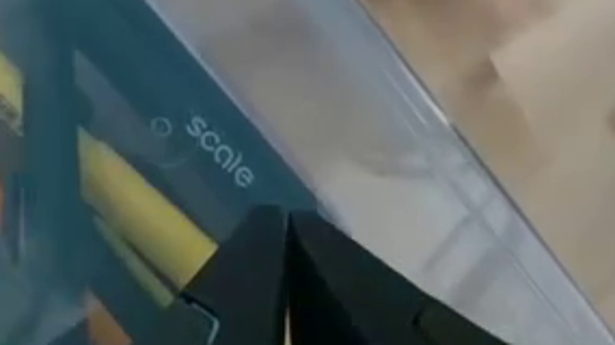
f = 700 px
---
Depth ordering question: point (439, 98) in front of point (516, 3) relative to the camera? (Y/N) Y
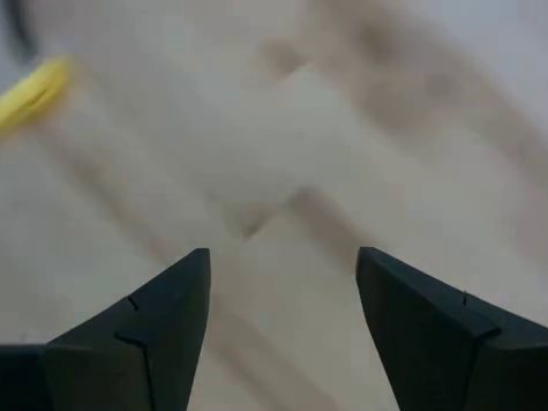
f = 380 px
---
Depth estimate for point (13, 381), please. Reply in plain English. The depth is 3.2 cm.
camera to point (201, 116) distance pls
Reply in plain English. That's 19.8 cm.
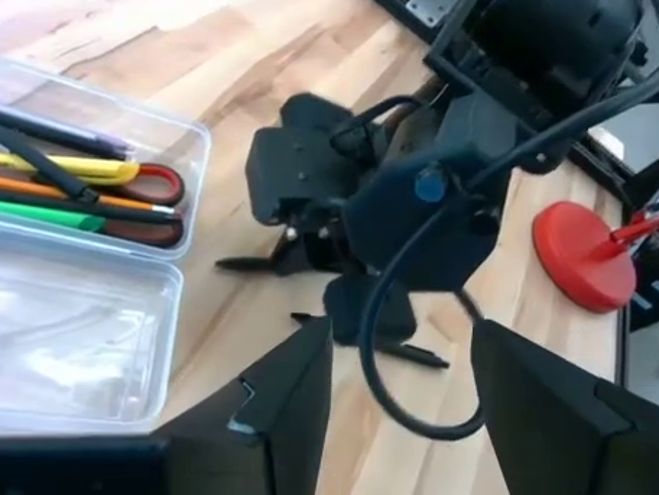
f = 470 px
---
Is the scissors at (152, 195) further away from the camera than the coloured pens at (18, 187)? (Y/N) Y
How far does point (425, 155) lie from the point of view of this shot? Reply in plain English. That's 20.7 cm.
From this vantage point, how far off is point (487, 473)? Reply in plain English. Estimated at 41.0 cm.
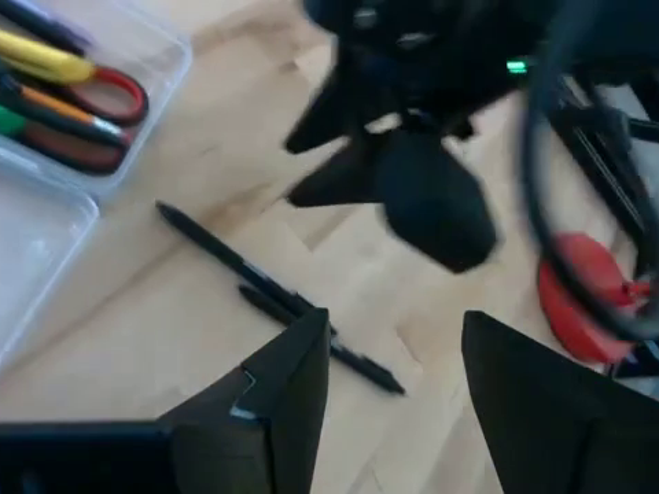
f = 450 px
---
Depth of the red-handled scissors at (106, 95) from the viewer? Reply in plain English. The depth is 30.6 cm.
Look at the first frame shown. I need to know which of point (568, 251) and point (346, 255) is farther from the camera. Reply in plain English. Looks like point (568, 251).
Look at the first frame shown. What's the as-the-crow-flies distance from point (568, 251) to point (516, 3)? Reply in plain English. It's about 10.0 cm.
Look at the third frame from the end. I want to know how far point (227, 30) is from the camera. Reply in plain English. Roughly 19.9 cm from the viewpoint.
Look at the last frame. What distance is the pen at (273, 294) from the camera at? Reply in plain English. The camera is 34.5 cm from the pen at (273, 294).
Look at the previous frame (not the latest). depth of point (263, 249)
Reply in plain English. Depth: 43.2 cm.
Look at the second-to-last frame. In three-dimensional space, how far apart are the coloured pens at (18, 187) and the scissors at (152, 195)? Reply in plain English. Looks like 8.8 cm.
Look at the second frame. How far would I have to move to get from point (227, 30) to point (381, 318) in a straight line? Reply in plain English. Close to 16.8 cm.
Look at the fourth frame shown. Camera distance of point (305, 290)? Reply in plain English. It's roughly 36.5 cm from the lens.
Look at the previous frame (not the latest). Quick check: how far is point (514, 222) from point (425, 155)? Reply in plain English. Best guess: 48.2 cm.
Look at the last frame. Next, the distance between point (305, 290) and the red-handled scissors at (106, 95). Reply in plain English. Around 19.8 cm.
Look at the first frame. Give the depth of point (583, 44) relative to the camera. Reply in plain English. About 30.4 cm.
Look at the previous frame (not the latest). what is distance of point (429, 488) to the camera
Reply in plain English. Looks like 37.8 cm.
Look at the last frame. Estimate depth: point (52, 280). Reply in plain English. Around 26.9 cm.
